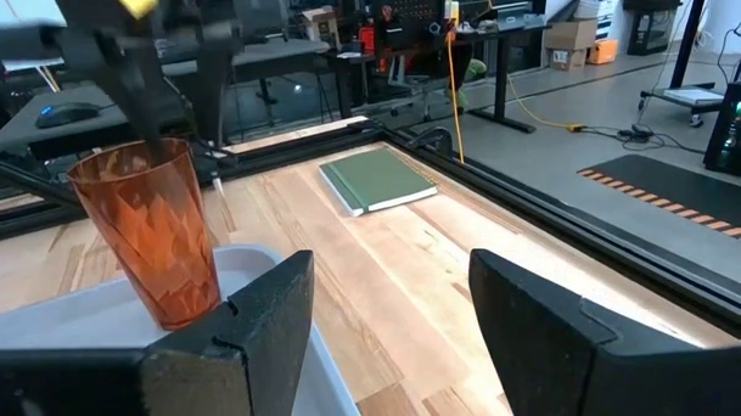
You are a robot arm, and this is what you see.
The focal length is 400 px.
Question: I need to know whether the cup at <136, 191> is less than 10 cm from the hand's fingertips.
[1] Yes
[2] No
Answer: 2

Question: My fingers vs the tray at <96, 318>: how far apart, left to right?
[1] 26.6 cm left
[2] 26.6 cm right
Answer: 1

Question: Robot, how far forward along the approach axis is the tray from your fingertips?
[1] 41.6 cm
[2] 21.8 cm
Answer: 2

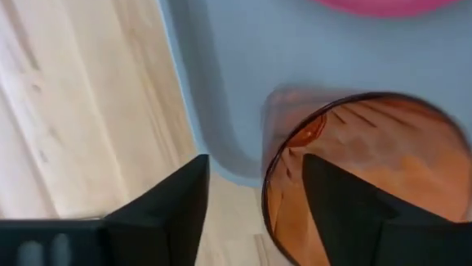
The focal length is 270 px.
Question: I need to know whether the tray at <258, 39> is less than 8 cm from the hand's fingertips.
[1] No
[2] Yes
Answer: 1

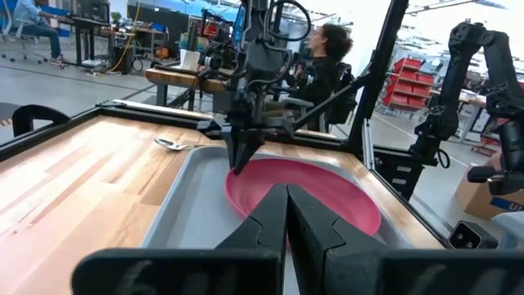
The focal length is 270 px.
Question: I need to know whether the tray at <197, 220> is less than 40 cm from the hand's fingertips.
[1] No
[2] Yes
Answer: 2

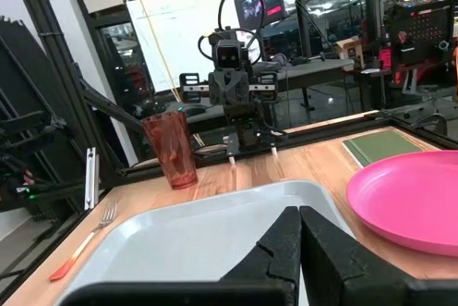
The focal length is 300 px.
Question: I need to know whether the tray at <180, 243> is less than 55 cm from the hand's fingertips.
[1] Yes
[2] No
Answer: 1

